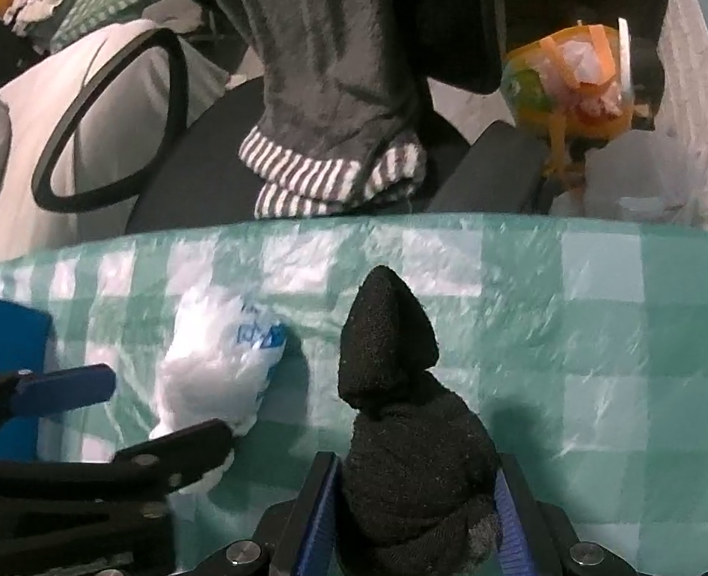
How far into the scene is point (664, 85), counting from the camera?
about 71.1cm

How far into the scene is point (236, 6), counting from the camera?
about 46.1cm

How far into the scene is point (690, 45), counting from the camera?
about 53.9cm

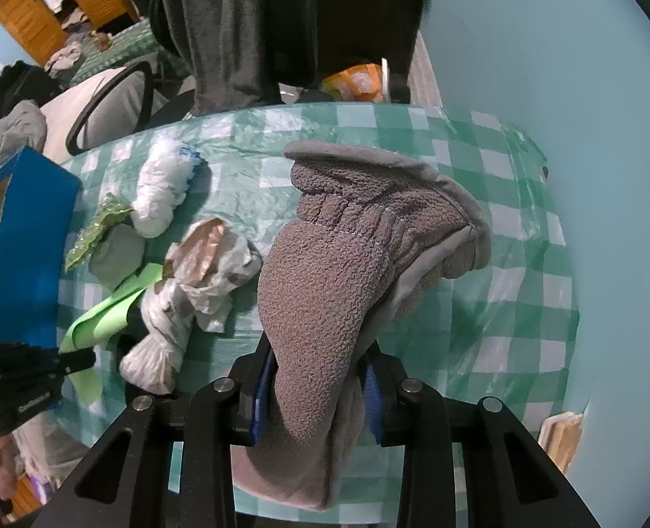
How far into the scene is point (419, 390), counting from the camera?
about 7.4cm

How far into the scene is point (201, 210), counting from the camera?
about 22.5cm

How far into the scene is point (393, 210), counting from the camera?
about 8.7cm

